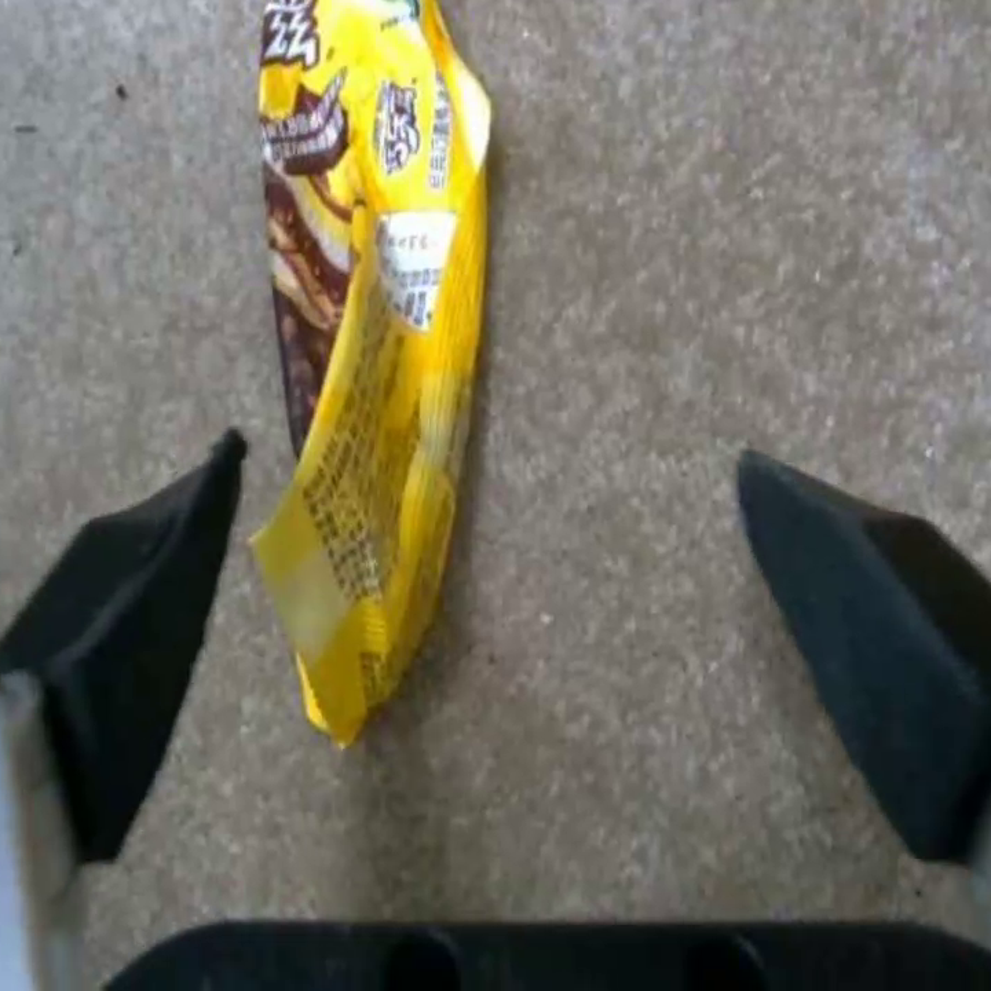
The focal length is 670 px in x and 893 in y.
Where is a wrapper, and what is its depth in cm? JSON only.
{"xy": [373, 373], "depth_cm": 14.2}
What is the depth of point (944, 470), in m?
0.16
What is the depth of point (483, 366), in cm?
17.7
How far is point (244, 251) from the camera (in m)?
0.20
